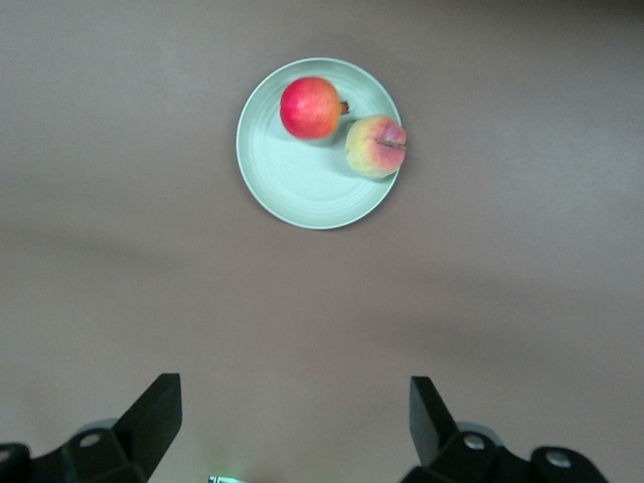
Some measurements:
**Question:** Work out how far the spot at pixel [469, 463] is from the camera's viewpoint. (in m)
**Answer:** approx. 0.096 metres

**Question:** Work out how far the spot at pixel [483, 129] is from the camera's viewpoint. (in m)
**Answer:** approx. 0.539 metres

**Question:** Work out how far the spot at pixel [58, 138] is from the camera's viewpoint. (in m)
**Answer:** approx. 0.563 metres

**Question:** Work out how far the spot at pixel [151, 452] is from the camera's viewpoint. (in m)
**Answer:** approx. 0.124 metres

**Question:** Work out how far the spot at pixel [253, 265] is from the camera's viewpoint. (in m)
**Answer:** approx. 0.592 metres

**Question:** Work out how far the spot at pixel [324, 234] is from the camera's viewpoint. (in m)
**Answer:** approx. 0.578 metres

